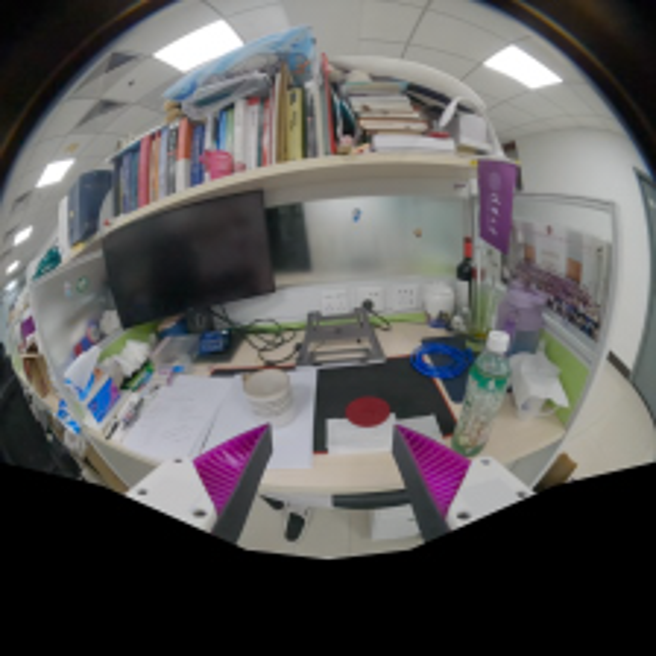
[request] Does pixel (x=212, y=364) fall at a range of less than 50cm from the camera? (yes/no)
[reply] No.
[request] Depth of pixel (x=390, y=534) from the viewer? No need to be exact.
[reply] 66cm.
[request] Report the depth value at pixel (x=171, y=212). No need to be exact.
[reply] 57cm.
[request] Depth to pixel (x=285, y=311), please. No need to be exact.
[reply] 84cm.
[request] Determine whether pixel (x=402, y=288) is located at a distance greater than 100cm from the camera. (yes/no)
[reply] No.
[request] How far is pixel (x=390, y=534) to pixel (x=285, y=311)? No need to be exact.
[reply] 89cm.
